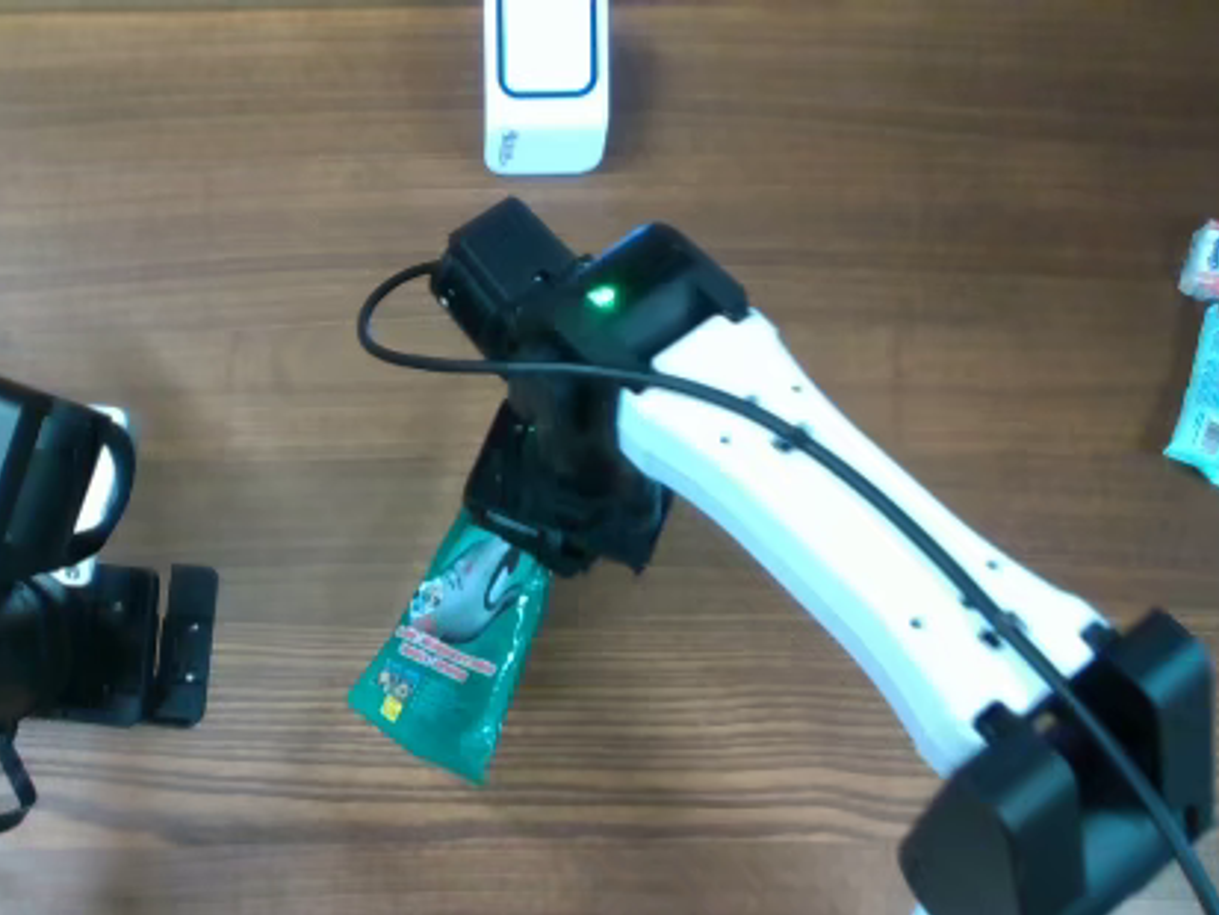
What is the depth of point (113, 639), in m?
0.541
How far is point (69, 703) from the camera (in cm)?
54.2
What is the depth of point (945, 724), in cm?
43.8
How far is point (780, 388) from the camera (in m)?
0.493
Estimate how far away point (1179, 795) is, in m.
0.453
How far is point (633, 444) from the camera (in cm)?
53.3
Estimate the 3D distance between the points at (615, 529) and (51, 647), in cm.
30.6
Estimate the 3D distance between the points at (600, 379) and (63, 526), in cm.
20.7
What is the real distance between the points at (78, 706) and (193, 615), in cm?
6.0
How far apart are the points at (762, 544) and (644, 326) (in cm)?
9.4
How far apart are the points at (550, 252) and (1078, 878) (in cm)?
32.5
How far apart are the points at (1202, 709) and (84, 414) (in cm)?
37.7
